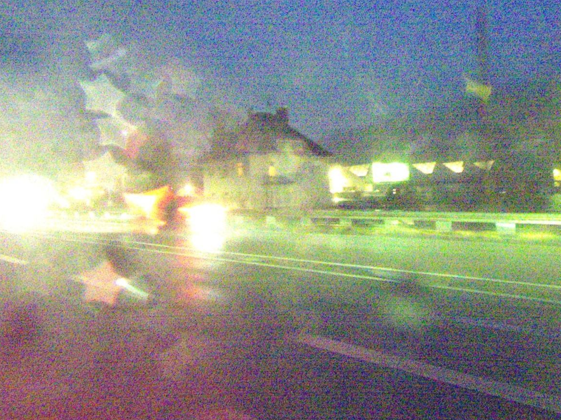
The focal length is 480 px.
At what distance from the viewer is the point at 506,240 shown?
1354 cm

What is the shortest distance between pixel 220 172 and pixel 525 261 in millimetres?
57117

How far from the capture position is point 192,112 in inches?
113

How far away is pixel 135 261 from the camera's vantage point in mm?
11386

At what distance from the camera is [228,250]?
13.1m

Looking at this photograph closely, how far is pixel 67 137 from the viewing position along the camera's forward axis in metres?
31.2

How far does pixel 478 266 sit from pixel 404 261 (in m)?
1.51

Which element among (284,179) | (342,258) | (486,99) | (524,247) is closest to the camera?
(342,258)

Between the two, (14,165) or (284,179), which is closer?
(284,179)

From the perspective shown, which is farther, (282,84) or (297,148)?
(297,148)

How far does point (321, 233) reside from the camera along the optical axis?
60.8 feet

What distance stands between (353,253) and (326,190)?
5522 centimetres

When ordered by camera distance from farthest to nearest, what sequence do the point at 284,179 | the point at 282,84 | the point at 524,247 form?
the point at 284,179
the point at 524,247
the point at 282,84

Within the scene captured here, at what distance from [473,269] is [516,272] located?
814 millimetres

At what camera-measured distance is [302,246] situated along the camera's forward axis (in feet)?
44.0

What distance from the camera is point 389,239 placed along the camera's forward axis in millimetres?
14982

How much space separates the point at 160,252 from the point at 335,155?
5492 cm

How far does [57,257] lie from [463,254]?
391 inches

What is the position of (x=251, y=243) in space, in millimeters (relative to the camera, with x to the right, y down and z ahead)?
(-837, 957, 14394)

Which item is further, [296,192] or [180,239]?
[296,192]

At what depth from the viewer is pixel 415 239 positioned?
14519 millimetres

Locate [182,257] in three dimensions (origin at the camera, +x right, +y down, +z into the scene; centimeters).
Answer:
(-235, 111, 1204)

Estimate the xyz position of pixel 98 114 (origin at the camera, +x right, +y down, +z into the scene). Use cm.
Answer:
(-1145, -593, 3149)
